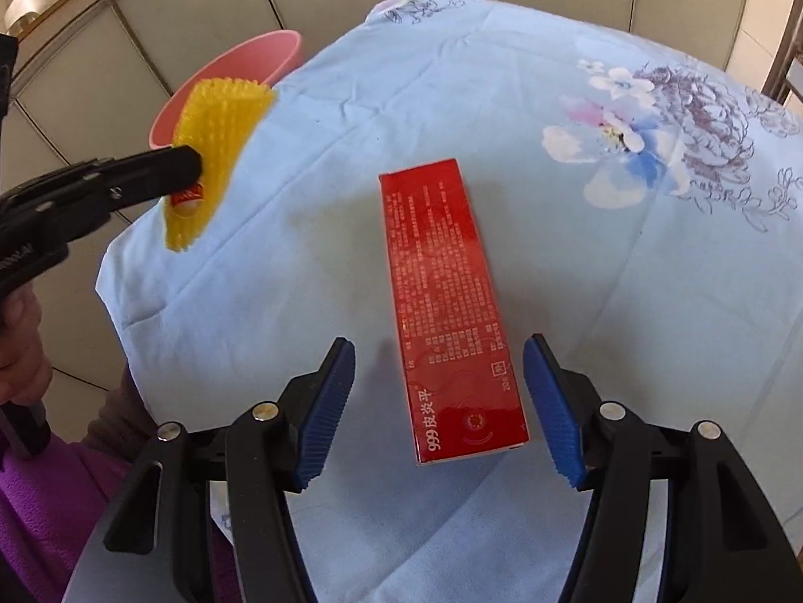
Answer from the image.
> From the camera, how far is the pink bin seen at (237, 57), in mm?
It's about 385 mm away.
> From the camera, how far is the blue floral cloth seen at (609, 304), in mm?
It's about 149 mm away.
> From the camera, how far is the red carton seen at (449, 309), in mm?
It's about 132 mm away.
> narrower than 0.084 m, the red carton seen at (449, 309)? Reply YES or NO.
YES.
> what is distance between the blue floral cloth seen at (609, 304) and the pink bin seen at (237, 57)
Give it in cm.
52.6 cm or so.
